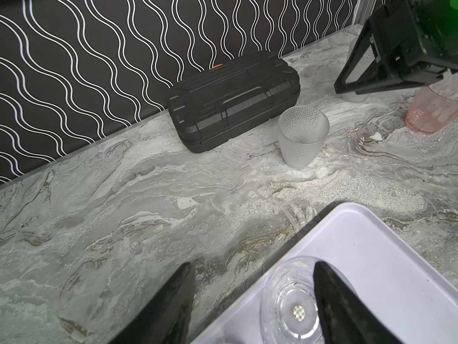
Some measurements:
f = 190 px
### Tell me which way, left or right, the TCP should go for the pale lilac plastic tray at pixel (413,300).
right

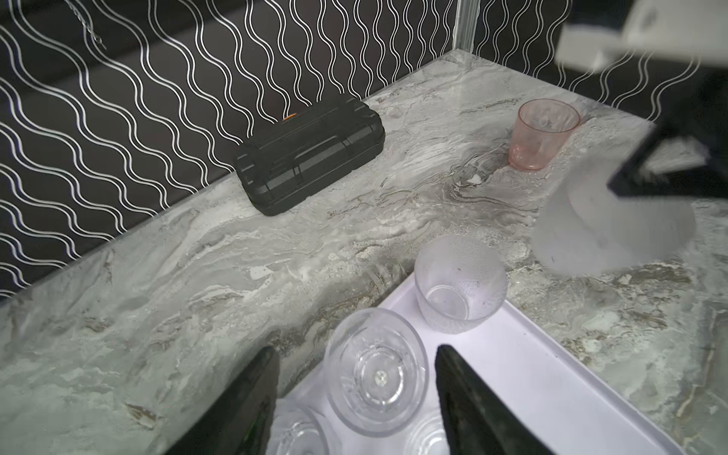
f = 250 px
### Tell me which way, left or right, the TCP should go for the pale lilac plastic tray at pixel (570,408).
right

